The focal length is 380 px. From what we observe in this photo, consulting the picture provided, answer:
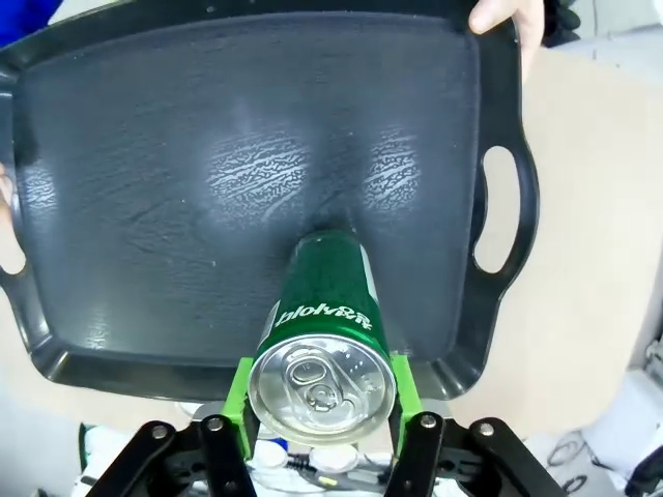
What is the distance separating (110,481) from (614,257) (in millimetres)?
596

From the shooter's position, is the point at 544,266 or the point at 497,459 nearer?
the point at 497,459

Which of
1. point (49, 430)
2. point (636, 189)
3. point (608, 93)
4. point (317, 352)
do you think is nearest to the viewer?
point (317, 352)

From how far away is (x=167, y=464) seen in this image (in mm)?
86

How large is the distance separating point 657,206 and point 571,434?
191.8 cm

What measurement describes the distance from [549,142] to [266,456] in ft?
1.60

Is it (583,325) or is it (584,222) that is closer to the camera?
(584,222)

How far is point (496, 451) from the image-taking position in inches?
3.42

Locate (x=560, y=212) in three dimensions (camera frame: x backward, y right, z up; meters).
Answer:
(-0.419, 0.292, 0.058)

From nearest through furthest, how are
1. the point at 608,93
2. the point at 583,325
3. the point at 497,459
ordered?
the point at 497,459 < the point at 608,93 < the point at 583,325

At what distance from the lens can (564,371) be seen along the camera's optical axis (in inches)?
19.67

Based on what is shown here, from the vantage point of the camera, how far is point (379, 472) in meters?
0.74

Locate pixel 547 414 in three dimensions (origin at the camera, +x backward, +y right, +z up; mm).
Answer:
(-529, 365, -266)

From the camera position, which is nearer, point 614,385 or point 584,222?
point 584,222

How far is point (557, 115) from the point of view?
379 millimetres

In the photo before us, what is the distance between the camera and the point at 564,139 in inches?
15.31

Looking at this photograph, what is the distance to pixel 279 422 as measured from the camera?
11.7 cm

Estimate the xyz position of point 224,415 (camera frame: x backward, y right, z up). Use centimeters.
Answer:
(-10.4, -3.3, -4.7)

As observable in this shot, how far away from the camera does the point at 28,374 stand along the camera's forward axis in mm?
525

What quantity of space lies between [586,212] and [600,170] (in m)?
0.06

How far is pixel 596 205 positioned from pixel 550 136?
0.12 m

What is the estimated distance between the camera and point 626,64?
1070mm

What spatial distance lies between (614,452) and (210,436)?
2175mm
